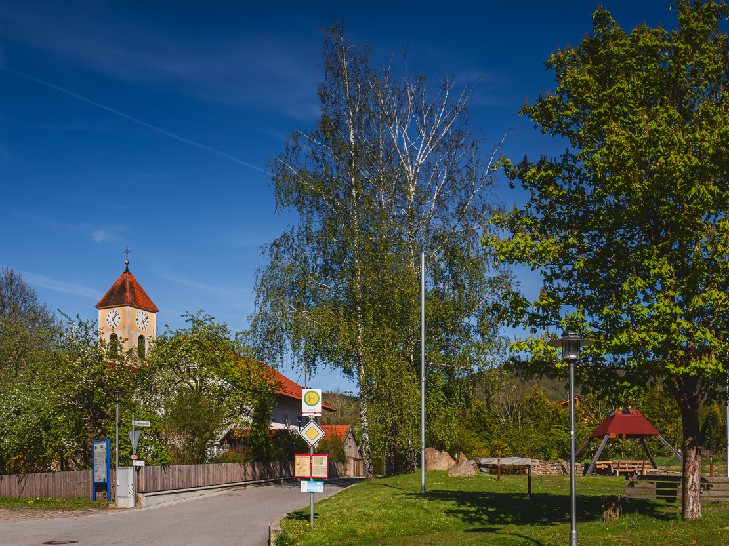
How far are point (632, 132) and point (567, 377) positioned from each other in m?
5.24

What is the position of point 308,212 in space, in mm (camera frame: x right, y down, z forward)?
(-2255, -2446, 31357)

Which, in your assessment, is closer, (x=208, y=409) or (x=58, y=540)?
(x=58, y=540)

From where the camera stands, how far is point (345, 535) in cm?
1698

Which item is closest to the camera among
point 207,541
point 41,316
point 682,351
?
point 682,351

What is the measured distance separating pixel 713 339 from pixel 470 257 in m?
16.8

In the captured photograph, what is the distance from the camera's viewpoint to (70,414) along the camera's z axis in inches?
1211

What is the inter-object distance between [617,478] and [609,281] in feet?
64.3

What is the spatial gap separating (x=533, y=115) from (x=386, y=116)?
16274mm

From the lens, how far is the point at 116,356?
3229 cm

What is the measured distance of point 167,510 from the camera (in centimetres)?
2536

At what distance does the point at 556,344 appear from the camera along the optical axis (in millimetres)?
15177

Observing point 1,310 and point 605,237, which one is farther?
point 1,310

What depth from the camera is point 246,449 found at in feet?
127

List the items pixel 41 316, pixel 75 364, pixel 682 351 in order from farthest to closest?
pixel 41 316, pixel 75 364, pixel 682 351

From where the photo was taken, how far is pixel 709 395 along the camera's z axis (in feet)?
51.5

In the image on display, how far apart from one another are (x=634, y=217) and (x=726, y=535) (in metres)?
6.06

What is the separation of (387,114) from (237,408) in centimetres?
1539

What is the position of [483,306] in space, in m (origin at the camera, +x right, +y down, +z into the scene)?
(4.69, 1.32, 30.10)

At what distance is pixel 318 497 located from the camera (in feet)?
90.9

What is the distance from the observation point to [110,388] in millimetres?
31325

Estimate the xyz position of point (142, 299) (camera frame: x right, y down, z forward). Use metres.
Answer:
(-20.36, 2.49, 71.03)

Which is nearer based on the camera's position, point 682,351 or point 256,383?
point 682,351
